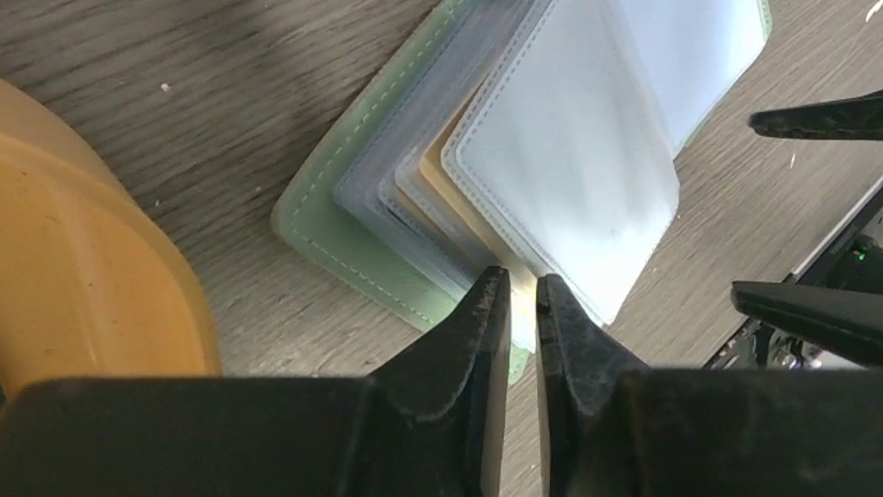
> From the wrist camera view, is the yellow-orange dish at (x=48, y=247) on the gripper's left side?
yes
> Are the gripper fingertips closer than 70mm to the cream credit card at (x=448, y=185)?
yes
